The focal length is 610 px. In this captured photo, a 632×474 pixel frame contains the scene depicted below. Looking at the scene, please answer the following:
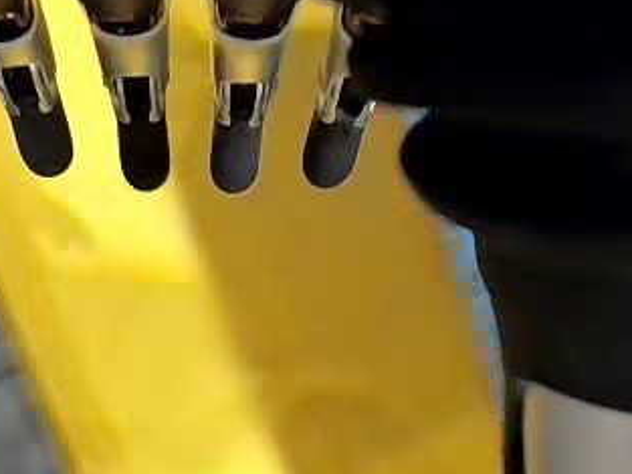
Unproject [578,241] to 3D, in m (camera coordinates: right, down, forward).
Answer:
(0.018, 0.001, 0.047)

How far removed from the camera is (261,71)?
0.461ft

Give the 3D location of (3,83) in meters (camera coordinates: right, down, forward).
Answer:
(-0.063, -0.031, 0.121)

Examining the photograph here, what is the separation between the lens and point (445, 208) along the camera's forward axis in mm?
58

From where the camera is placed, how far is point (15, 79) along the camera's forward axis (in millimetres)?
121

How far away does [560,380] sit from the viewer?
5.5cm

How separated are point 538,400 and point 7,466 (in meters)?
0.569

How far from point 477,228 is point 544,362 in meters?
0.013

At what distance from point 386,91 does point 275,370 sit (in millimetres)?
397

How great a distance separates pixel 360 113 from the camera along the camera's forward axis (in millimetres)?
140

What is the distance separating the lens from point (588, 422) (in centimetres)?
5.6

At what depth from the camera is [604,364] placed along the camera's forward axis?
0.164ft

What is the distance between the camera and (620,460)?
2.18 inches

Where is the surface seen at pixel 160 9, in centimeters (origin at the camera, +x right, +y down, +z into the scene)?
(-3.1, -4.5, 12.6)

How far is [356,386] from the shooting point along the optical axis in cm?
49.0
